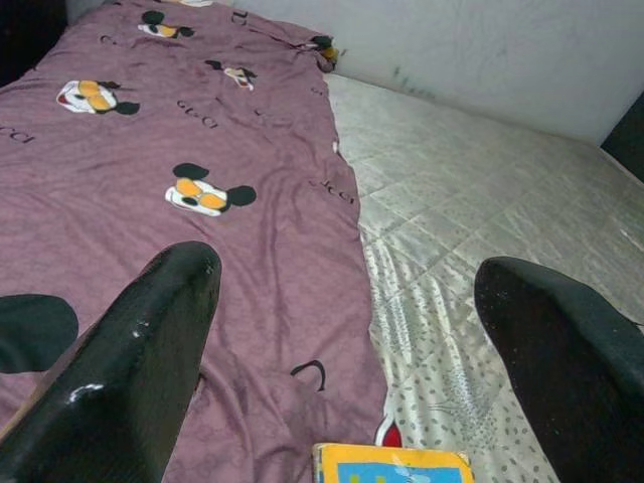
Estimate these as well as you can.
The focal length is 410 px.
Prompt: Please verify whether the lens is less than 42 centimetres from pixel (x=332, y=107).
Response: no

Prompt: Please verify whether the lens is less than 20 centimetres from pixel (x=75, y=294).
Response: no

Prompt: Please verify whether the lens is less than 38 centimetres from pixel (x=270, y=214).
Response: no

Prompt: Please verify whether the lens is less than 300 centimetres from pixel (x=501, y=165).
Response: yes

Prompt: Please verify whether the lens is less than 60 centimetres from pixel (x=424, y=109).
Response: no

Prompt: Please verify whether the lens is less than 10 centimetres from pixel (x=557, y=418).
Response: yes

